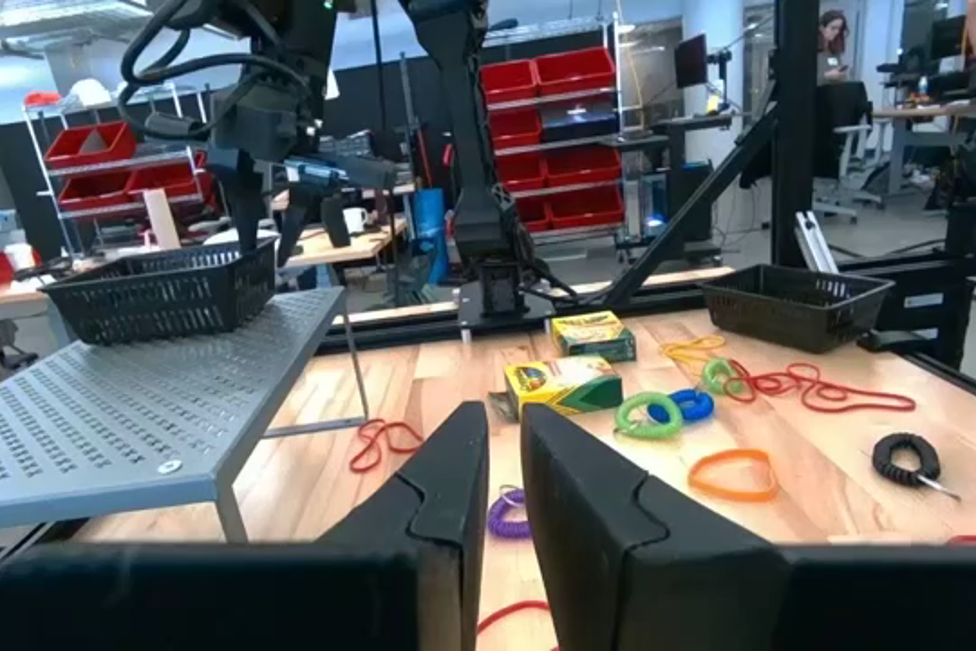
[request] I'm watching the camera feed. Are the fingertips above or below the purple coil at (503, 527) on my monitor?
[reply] above
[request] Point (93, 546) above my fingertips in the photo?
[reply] no
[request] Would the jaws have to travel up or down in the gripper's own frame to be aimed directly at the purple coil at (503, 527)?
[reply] down
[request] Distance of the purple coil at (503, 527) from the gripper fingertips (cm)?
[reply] approx. 30.7 cm
